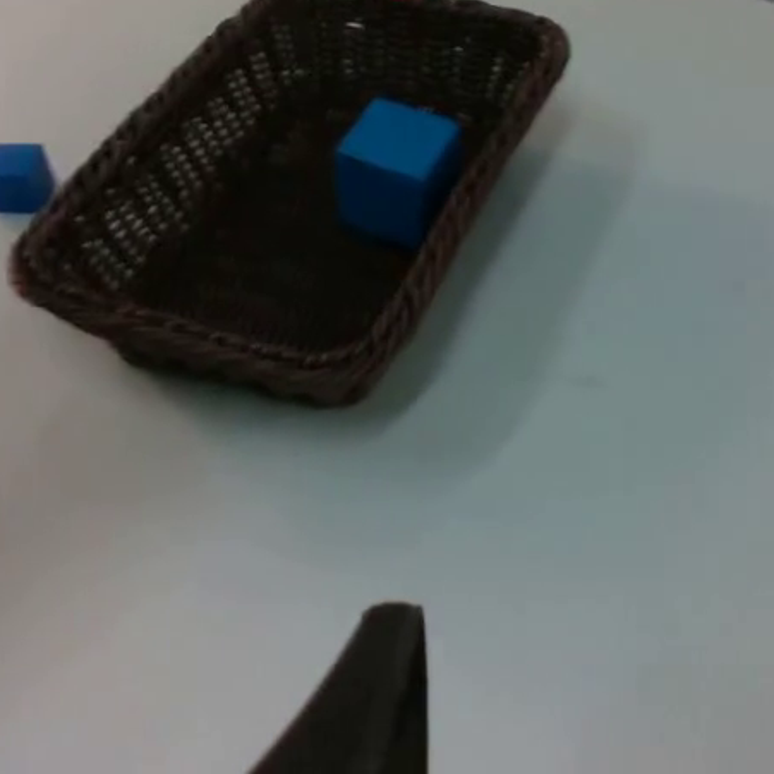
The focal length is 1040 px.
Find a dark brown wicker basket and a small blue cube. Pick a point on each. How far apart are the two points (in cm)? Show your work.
Dark brown wicker basket: pixel (194, 246), depth ≈ 55.8 cm
Small blue cube: pixel (397, 160), depth ≈ 52.0 cm
Offset in the image plane ≈ 11.7 cm
Depth offset = 55.8 - 52.0 = 3.8 cm
Total distance = √(offset in the image plane² + depth offset²) = √(11.7² + 3.8²) = 12.3 cm
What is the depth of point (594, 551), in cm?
44.3
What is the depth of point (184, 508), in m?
0.462
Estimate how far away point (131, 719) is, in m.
0.399
